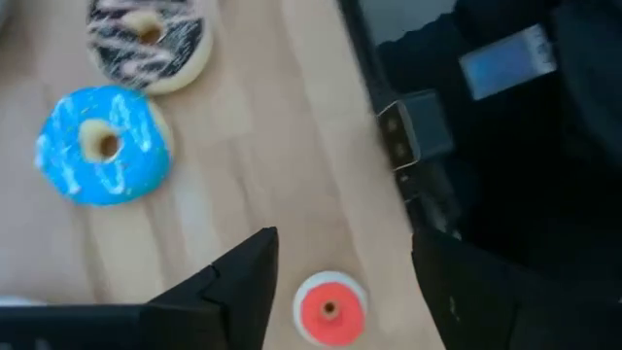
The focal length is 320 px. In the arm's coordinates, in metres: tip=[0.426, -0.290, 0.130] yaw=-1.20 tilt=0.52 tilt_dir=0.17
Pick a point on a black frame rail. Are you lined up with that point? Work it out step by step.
Black frame rail: pixel (367, 60)
Going straight down, the gripper lands at: (309, 231)
Offset right in the picture ≈ 0.046 m
Offset up in the picture ≈ 0.132 m
Picture right, in the arm's axes = (cos(yaw), sin(yaw)) = (cos(-1.20), sin(-1.20)) = (0.362, -0.932)
Picture up, in the arm's axes = (-sin(yaw), cos(yaw)) = (0.932, 0.362)
Move = offset right × picture right + offset up × picture up = 0.046 × (0.362, -0.932) + 0.132 × (0.932, 0.362) = (0.140, 0.005) m
Goal = tip + move = (0.426, -0.290) + (0.140, 0.005) = (0.566, -0.285) m
Distance to move = √(0.140² + 0.005²) = 0.140 m
Lined up (within 0.02 m)? 0.140 ≥ 0.02, so no
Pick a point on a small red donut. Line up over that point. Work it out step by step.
Small red donut: pixel (330, 310)
Going straight down, the gripper lands at: (309, 231)
Offset right in the picture ≈ 0.013 m
Offset up in the picture ≈ -0.050 m
Picture right, in the arm's axes = (cos(yaw), sin(yaw)) = (cos(-1.20), sin(-1.20)) = (0.362, -0.932)
Picture up, in the arm's axes = (-sin(yaw), cos(yaw)) = (0.932, 0.362)
Move = offset right × picture right + offset up × picture up = 0.013 × (0.362, -0.932) + (-0.050) × (0.932, 0.362) = (-0.042, -0.030) m
Goal = tip + move = (0.426, -0.290) + (-0.042, -0.030) = (0.384, -0.320) m
Distance to move = √((-0.042)² + (-0.030)²) = 0.052 m
Lined up already (within 0.02 m)? 0.052 ≥ 0.02, so no
